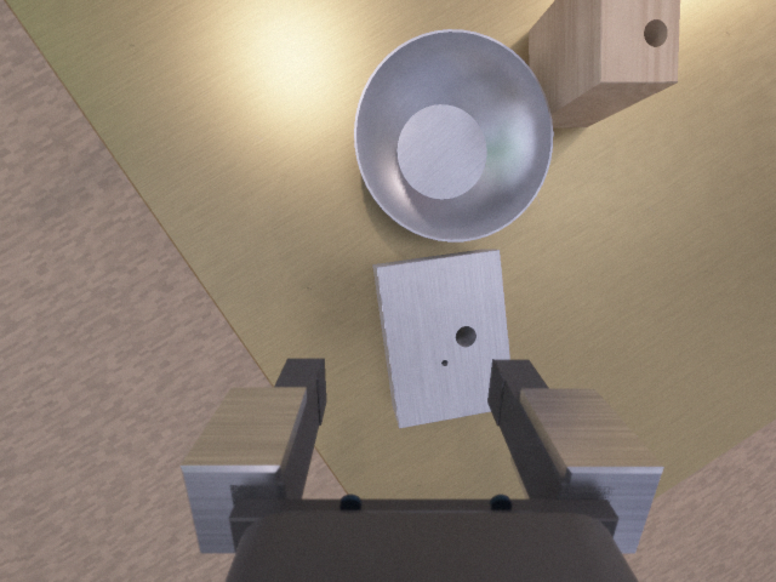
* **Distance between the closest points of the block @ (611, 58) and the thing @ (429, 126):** 6 millimeters
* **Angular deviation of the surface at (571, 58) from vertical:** 0°
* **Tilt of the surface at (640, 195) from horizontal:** 0°
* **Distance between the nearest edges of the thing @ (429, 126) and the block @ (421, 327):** 9 millimeters
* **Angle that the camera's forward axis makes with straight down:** 9°
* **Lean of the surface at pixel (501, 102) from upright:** 50°
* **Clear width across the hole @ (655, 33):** 14 millimeters
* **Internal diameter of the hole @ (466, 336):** 14 millimeters
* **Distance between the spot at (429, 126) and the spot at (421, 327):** 139 millimeters
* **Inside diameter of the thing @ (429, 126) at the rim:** 123 millimeters
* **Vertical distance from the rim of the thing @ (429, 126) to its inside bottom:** 34 millimeters
